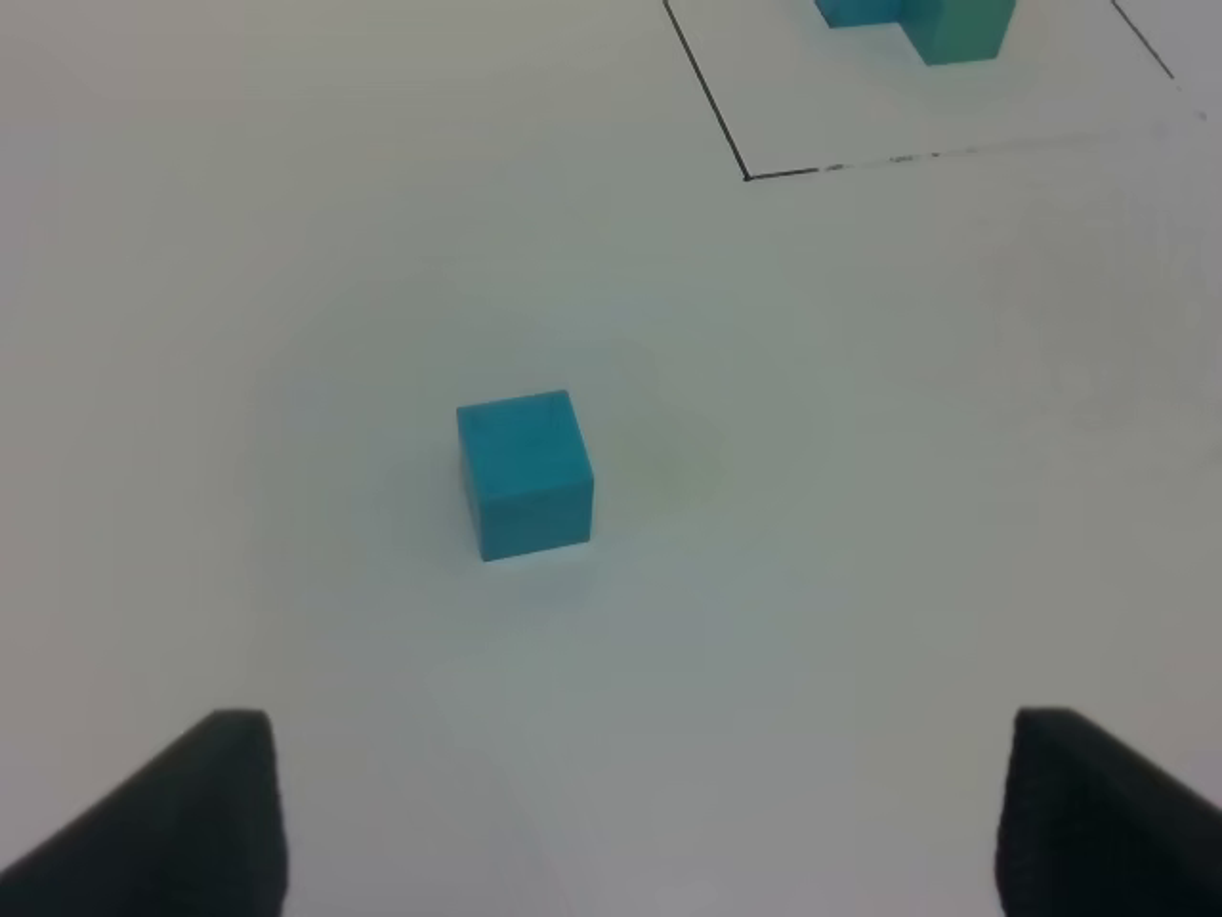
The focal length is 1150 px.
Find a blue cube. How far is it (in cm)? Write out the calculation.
Position in the image: (526, 472)
Endpoints: (514, 399), (542, 549)
Apparent size = sqrt((542 - 514)^2 + (549 - 399)^2) = 153 px
True size ≈ 5.2 cm
Depth = focal length * true size / apparent size = 1150 * 5.2 / 153 = 39.1 cm
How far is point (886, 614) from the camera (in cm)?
39.1
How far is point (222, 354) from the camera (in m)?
0.442
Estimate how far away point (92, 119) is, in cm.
52.4
